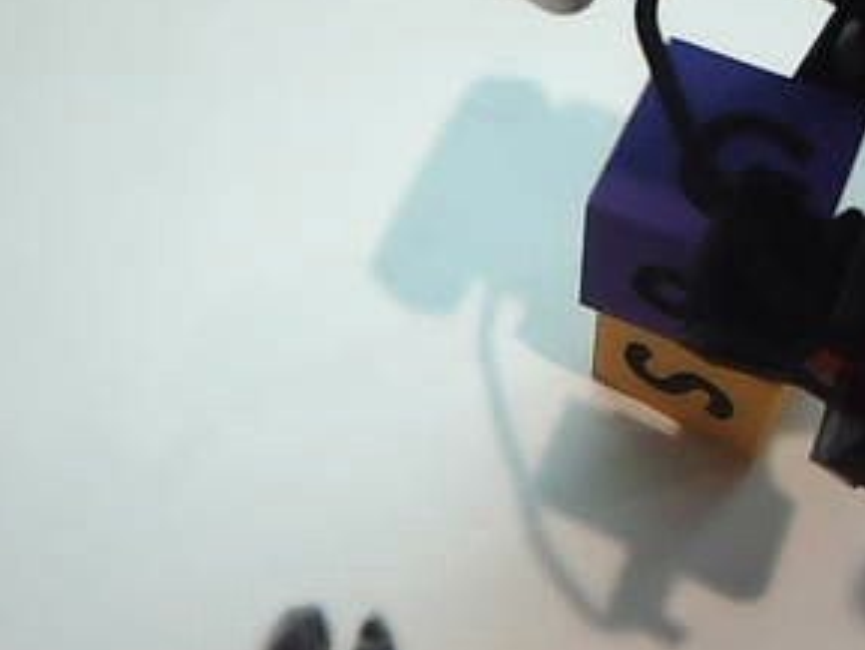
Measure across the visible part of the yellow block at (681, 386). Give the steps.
Physical size ≈ 5.2 cm
Edges: (592, 350), (772, 424)
Apparent size = √((772 - 592)² + (424 - 350)²) = 195 px
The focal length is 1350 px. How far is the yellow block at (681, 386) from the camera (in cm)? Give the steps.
Depth = focal length · physical size / apparent size = 1350 · 5.2 / 195 = 36.0 cm
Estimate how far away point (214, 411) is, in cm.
38.3
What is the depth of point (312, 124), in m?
0.44
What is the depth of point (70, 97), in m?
0.44
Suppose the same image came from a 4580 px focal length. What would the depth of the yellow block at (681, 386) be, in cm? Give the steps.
Depth = focal length · physical size / apparent size = 4580 · 5.2 / 195 = 122.1 cm
